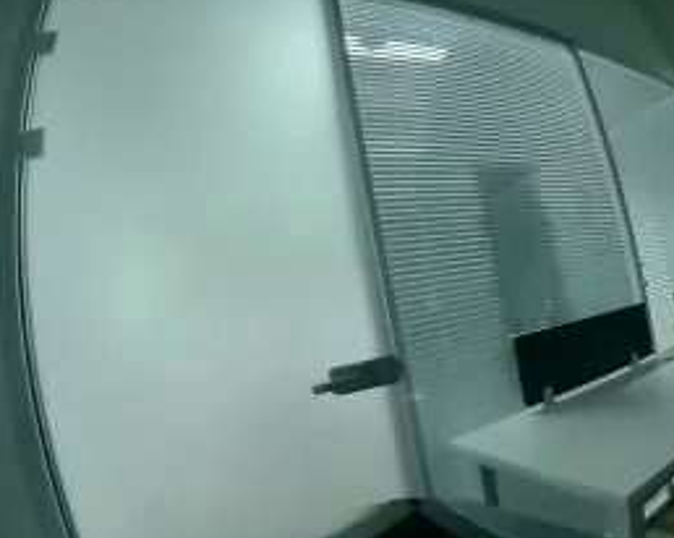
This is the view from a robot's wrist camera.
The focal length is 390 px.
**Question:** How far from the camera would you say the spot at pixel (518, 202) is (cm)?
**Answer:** About 130.2 cm.

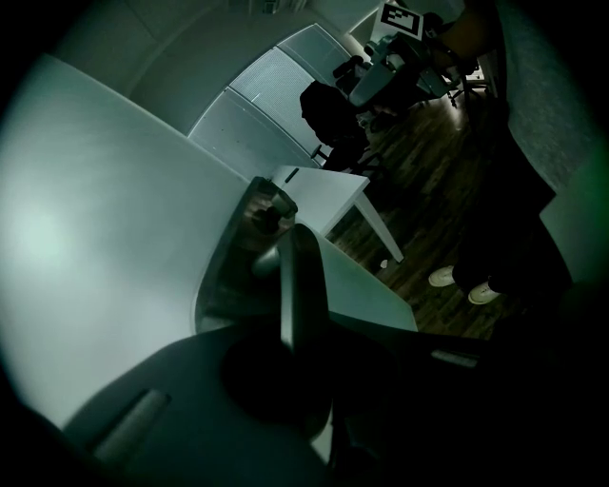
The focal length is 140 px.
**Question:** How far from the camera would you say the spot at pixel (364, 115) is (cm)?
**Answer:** About 186.5 cm.

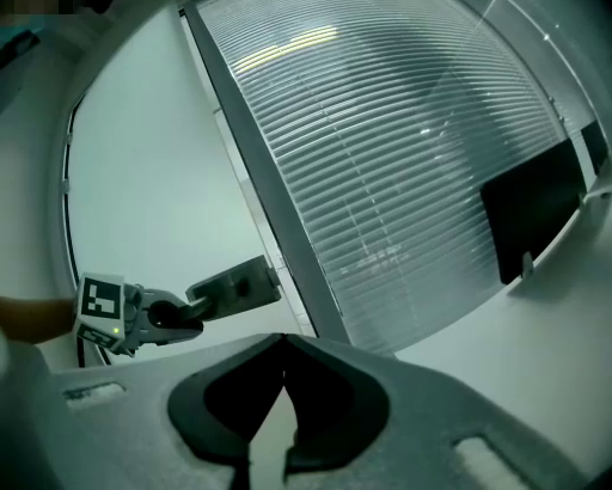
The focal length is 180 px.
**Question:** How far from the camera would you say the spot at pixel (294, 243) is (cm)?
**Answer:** About 33.5 cm.

